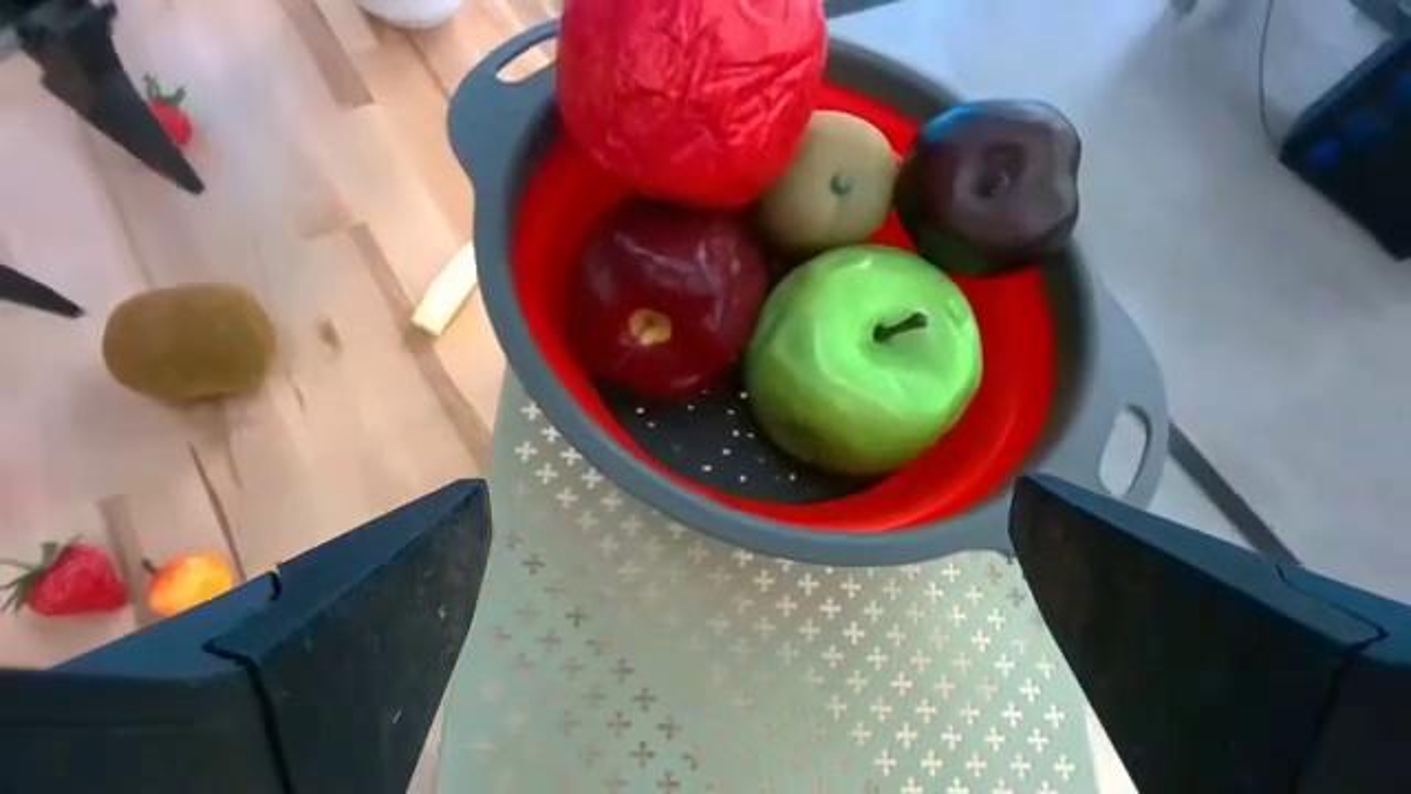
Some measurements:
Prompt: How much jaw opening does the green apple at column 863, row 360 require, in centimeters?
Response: Measured across, the green apple at column 863, row 360 comes to 7.7 centimeters.

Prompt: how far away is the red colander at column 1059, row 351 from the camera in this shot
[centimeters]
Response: From the lens, the red colander at column 1059, row 351 is about 23.6 centimeters away.

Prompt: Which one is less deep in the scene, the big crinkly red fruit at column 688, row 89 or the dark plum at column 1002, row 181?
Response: Of the big crinkly red fruit at column 688, row 89 and the dark plum at column 1002, row 181, the camera is closer to the big crinkly red fruit.

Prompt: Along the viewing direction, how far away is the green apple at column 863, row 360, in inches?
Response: In this image, the depth of the green apple at column 863, row 360 is roughly 8.7 inches.

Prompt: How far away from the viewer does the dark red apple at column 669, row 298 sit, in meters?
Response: From the lens, the dark red apple at column 669, row 298 is about 0.217 meters away.

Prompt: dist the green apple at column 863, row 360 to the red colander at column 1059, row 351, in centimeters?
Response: The segment joining the green apple at column 863, row 360 and the red colander at column 1059, row 351 has a length of 7.1 centimeters.

